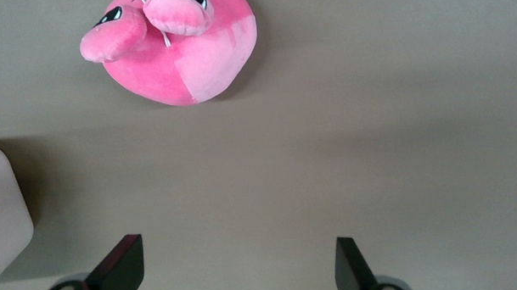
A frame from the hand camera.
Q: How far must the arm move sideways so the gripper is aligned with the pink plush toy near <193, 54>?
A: 5.8cm left to line up with the pink plush toy near <193, 54>.
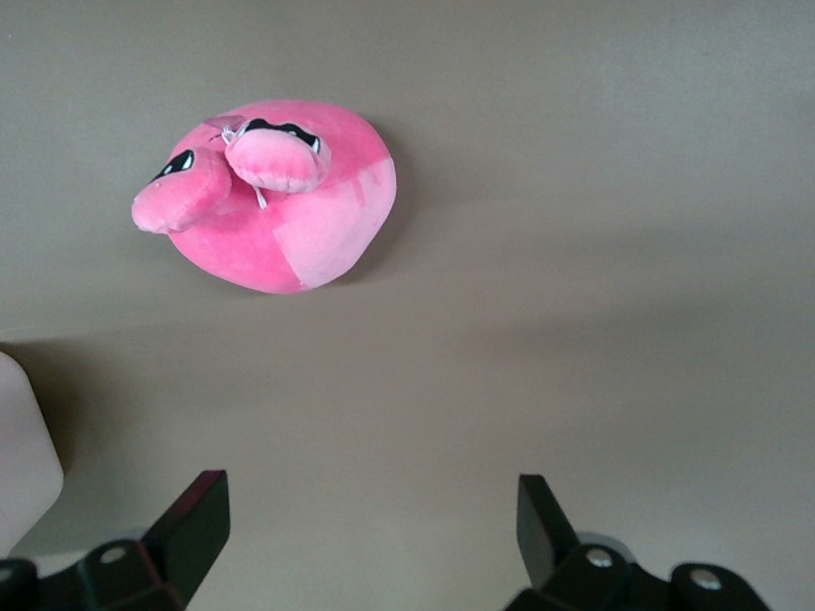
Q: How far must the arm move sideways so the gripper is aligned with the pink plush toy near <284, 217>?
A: 7.0cm left to line up with the pink plush toy near <284, 217>.
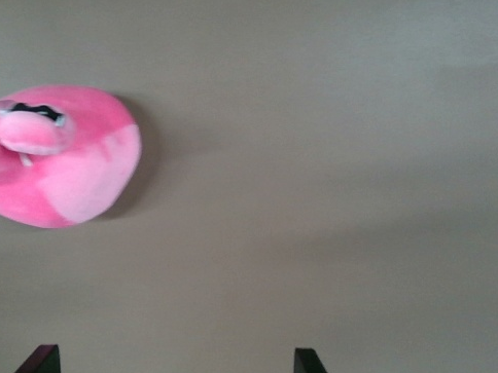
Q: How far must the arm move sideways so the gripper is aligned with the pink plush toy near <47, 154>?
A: 11.3cm left to line up with the pink plush toy near <47, 154>.
